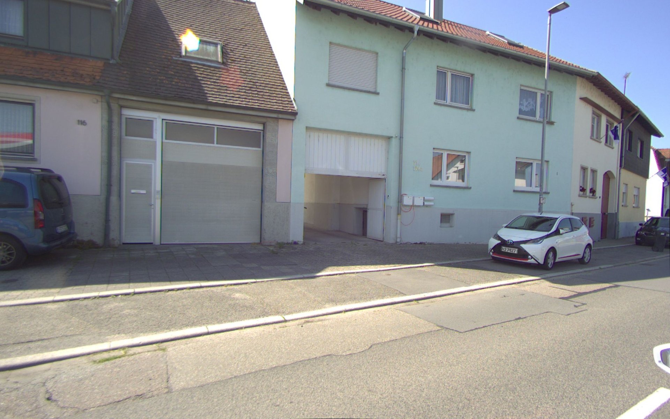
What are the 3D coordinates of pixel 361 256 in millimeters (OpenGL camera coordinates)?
(634, -1116, -9084)

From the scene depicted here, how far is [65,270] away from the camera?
20.1 ft

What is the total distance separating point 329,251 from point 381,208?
12.2 ft

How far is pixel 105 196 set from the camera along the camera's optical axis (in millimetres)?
8726

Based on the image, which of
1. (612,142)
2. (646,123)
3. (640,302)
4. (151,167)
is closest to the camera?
(640,302)

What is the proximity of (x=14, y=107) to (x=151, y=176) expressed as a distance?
3343mm

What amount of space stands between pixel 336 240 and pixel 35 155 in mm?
8028

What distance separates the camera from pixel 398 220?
39.8ft

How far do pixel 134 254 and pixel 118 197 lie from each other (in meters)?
2.44

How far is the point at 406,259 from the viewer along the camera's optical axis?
895 centimetres

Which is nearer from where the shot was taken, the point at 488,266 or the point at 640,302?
the point at 640,302

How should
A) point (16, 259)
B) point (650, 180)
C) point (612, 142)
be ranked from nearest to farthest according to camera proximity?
1. point (16, 259)
2. point (612, 142)
3. point (650, 180)

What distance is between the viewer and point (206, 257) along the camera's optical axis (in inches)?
308

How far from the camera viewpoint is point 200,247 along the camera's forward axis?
8761 mm

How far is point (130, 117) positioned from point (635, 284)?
12777 mm

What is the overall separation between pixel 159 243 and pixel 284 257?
3.55m

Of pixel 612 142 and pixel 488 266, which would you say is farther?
pixel 612 142

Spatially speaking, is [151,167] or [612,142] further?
[612,142]

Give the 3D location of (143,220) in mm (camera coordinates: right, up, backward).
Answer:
(-5346, -221, -9492)

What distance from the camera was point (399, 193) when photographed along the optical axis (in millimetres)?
12112

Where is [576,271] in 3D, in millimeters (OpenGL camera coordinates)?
(6157, -1477, -8862)

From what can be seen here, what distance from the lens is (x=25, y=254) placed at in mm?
7210

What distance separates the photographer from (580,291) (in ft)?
22.1
